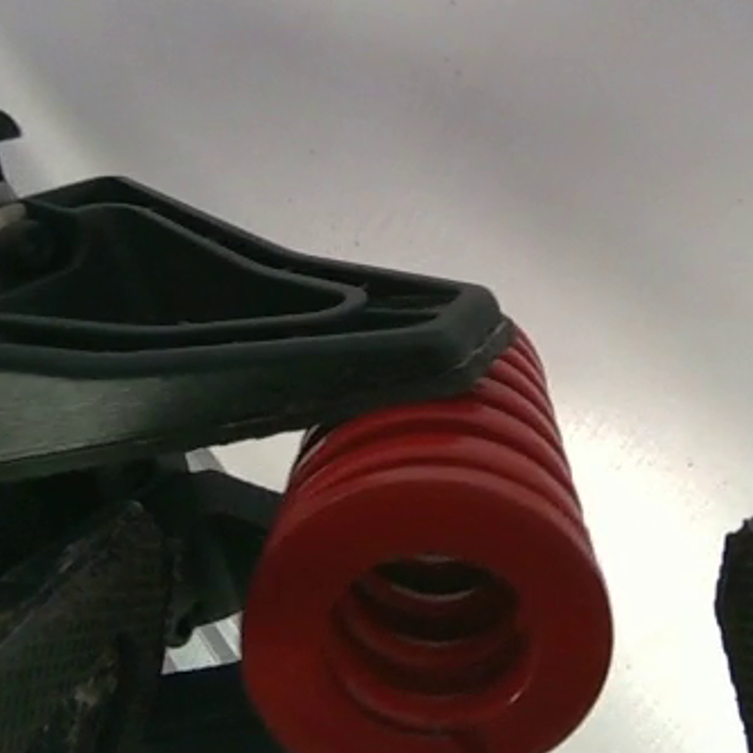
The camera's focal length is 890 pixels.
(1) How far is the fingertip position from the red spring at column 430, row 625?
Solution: 13 millimeters.
